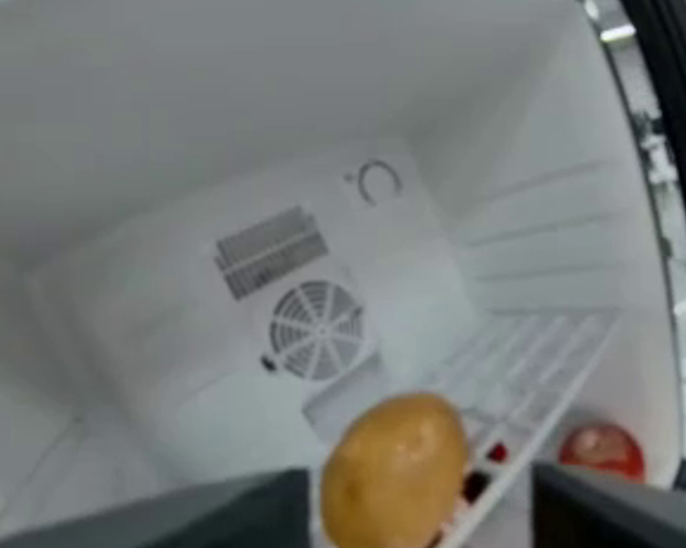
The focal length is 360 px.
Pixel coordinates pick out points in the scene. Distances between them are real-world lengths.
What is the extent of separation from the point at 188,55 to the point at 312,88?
84mm

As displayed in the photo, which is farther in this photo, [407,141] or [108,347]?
[407,141]

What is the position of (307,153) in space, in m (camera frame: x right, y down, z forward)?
(-0.032, -0.101, 0.299)

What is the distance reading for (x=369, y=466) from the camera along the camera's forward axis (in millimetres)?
120

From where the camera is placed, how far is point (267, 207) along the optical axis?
290mm

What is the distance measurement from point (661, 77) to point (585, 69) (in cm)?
5.1

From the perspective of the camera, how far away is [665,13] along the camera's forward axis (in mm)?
138

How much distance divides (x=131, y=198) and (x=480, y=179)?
26.8 cm

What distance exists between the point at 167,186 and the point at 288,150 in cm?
9.2

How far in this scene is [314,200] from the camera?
308 millimetres

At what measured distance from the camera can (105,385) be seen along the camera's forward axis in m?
0.223

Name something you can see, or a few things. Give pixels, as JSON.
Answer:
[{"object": "fridge", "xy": [13, 164]}]

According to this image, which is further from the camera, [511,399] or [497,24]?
[511,399]

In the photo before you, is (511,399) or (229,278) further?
(229,278)

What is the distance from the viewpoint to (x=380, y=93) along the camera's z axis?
0.757 ft

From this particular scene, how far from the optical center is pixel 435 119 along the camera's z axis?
1.024ft

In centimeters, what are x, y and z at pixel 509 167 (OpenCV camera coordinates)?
(13.5, -9.1, 27.0)

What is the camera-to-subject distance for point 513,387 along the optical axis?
22.8 centimetres
